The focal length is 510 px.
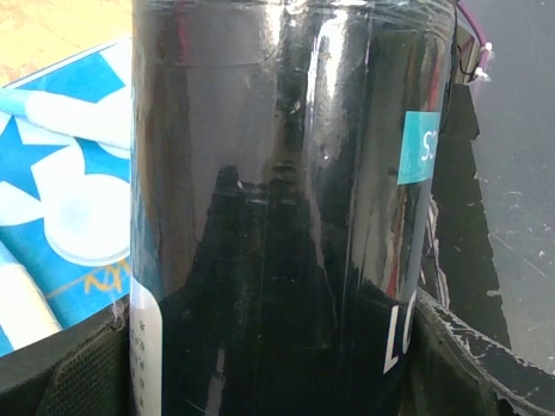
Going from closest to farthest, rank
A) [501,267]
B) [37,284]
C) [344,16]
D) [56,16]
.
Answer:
[344,16], [37,284], [501,267], [56,16]

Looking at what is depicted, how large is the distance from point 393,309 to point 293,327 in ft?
0.072

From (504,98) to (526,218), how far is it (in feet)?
0.433

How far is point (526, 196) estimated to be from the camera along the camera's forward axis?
0.431 m

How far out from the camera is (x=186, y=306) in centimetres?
9.4

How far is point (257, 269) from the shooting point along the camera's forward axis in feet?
0.291

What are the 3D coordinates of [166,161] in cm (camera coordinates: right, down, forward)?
(-1.9, -0.8, 9.2)

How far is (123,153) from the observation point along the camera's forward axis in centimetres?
38.2

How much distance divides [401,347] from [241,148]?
0.180 ft

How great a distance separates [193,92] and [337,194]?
29mm

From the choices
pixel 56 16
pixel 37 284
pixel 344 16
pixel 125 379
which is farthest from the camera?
pixel 56 16

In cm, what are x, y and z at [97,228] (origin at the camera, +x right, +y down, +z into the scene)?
(-11.7, 1.3, 34.3)

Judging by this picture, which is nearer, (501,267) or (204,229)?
(204,229)

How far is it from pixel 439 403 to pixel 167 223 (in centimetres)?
6.7

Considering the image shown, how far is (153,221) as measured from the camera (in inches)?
3.83

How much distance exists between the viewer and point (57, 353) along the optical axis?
0.097m

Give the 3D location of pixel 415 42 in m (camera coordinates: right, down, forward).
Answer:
(0.024, -0.028, 0.086)

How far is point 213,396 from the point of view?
0.095 meters

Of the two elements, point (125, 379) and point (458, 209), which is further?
point (458, 209)

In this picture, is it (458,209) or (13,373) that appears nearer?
(13,373)

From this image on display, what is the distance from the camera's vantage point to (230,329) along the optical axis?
0.300 feet

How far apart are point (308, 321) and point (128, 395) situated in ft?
0.181

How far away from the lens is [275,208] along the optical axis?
0.283ft
